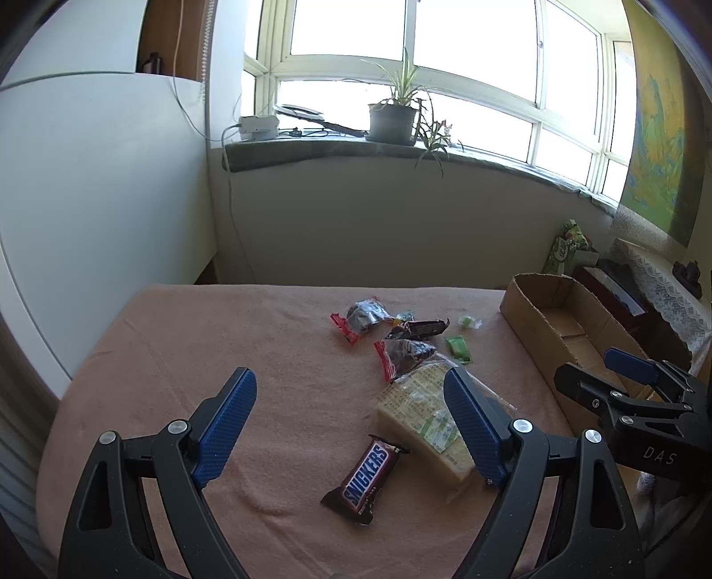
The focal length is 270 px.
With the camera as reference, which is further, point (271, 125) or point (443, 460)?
point (271, 125)

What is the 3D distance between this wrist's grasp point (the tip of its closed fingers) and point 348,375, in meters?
0.160

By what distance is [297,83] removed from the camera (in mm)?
1092

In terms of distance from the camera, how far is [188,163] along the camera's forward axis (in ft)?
1.719

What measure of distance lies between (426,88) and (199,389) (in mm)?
1539

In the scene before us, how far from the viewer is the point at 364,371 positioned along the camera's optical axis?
0.290 metres

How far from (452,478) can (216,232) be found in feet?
2.723

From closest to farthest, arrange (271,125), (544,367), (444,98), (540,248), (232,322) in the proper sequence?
1. (544,367)
2. (232,322)
3. (271,125)
4. (540,248)
5. (444,98)

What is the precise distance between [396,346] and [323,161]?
56.7 cm

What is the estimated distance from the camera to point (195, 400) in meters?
0.235

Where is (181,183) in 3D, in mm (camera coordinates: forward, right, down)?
(514, -399, -265)

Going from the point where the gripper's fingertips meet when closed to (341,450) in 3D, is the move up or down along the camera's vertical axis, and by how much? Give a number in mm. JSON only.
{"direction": "down", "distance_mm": 99}

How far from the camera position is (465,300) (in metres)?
0.401

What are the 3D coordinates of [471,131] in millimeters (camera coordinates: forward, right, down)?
(1250, 684, -941)

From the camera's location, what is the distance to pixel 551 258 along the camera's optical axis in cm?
84.3

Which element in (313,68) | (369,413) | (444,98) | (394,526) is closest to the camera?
(394,526)

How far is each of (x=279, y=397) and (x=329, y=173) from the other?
0.600m

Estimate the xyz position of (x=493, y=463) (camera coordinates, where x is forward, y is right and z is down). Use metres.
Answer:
(0.062, 0.042, 0.050)

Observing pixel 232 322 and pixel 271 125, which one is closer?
pixel 232 322

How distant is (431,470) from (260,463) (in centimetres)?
14.5

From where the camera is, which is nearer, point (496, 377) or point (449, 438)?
point (449, 438)

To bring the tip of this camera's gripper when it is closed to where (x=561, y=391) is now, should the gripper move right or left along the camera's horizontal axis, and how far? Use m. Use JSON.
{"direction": "right", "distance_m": 0.127}

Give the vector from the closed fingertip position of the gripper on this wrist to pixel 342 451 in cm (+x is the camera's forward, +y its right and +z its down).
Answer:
(8.1, -0.7, 10.0)

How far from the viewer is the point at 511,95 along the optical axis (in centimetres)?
108.3

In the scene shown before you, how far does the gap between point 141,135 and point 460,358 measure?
0.636m

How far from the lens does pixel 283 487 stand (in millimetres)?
177

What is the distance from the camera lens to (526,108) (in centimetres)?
112.1
